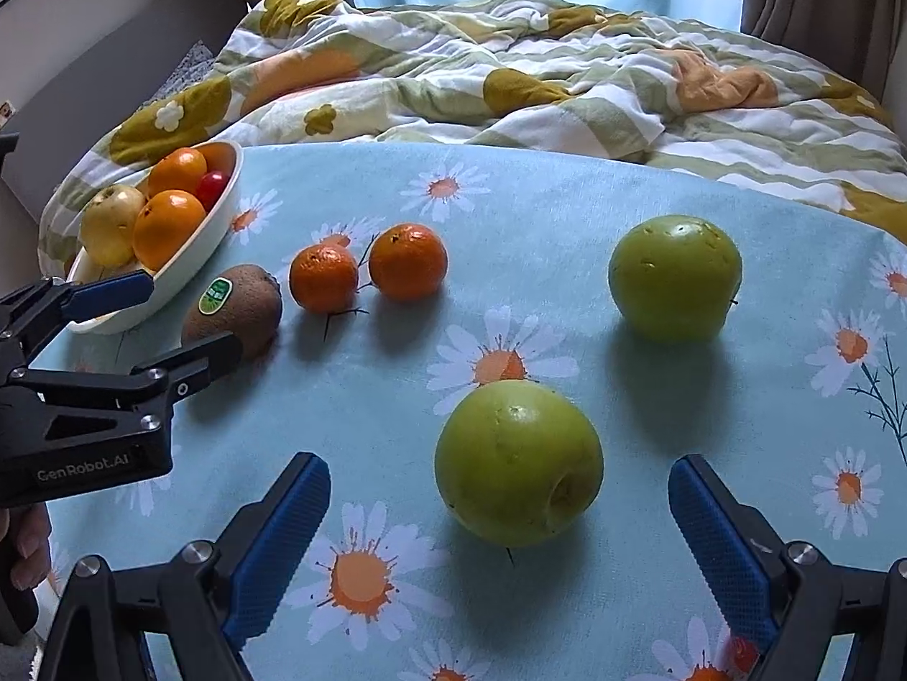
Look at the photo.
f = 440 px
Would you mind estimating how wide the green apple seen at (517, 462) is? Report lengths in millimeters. I'd say 50 millimeters.
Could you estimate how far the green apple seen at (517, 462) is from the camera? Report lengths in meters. Around 0.116 meters.
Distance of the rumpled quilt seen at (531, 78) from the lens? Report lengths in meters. Close to 0.607 meters.
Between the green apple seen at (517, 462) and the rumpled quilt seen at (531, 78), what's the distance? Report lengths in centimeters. I'd say 66.3 centimeters.
